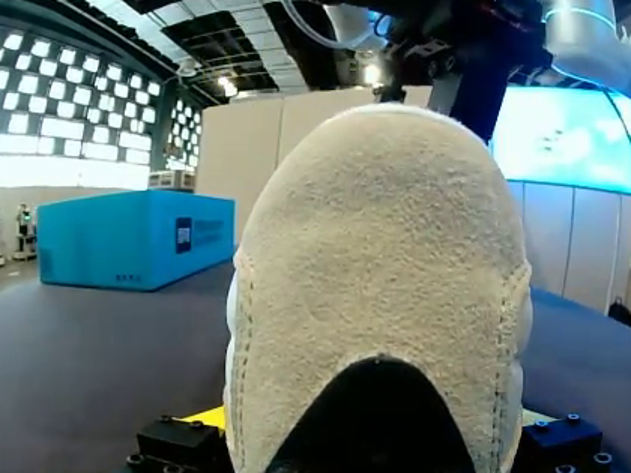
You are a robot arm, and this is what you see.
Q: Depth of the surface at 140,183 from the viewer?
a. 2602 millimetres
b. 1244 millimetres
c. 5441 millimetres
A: c.
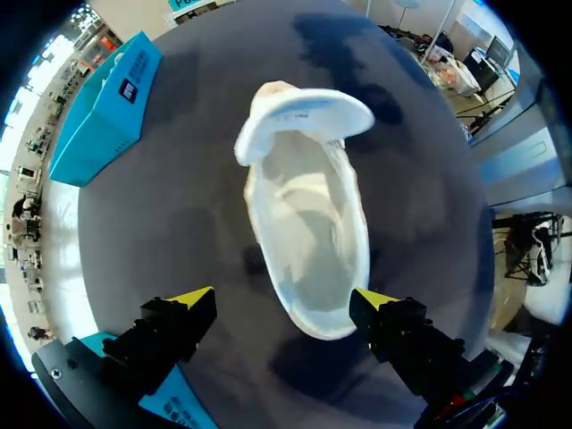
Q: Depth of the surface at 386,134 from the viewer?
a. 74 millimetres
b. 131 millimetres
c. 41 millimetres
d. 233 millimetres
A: d.
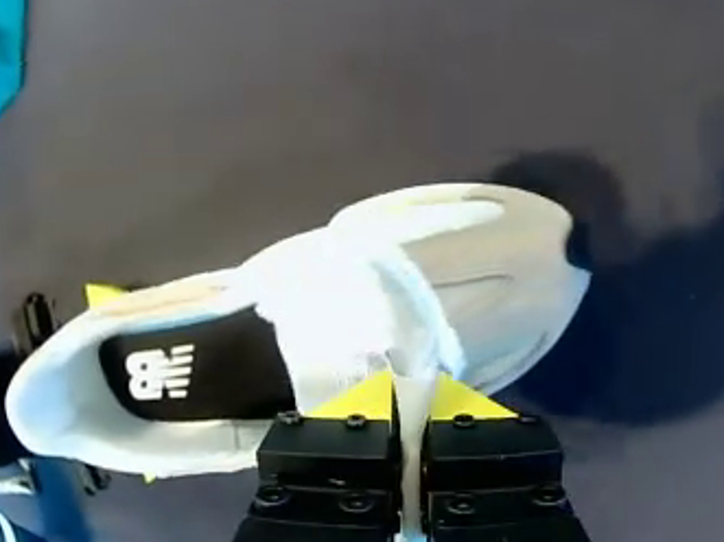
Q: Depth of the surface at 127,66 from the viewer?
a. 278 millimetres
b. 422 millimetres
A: a.
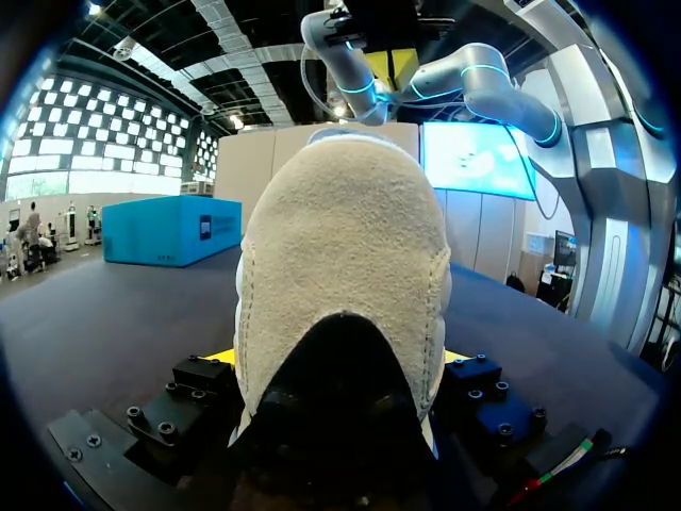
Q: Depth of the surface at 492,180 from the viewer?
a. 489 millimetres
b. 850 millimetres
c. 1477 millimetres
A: c.
